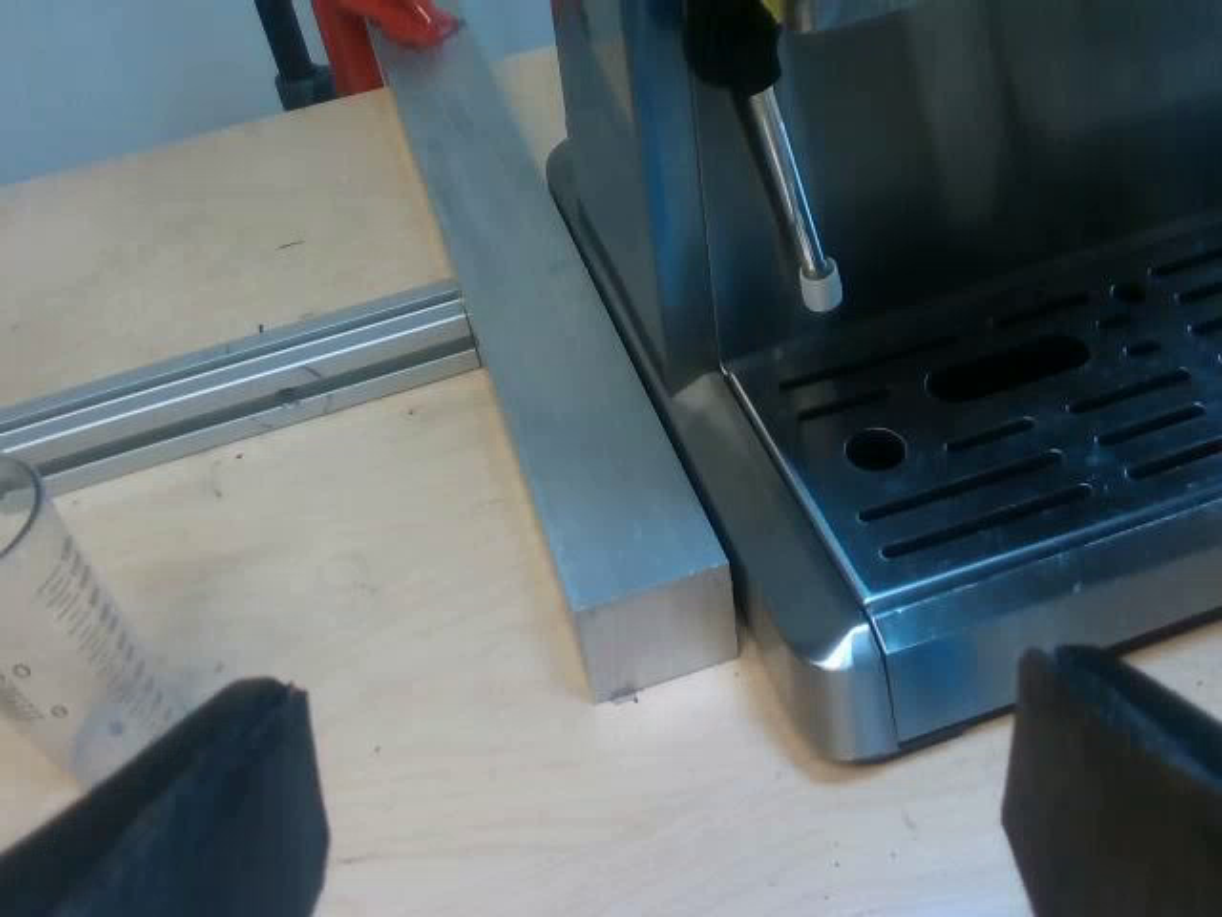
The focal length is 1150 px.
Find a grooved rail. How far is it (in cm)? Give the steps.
Pixel: (230, 383)
Endpoints: (222, 343), (250, 437)
Apparent size = sqrt((250 - 222)^2 + (437 - 343)^2) = 98 px
Real size ≈ 4.5 cm
Distance from the camera = focal length * real size / apparent size = 1150 * 4.5 / 98 = 52.8 cm
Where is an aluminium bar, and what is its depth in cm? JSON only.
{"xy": [554, 363], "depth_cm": 43.8}
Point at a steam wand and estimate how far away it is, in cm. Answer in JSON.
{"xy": [787, 172], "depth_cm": 35.2}
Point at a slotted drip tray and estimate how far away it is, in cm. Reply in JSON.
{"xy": [1032, 421], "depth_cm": 36.1}
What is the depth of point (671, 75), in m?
0.332
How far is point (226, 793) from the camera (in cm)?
9.6
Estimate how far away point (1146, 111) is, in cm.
38.4
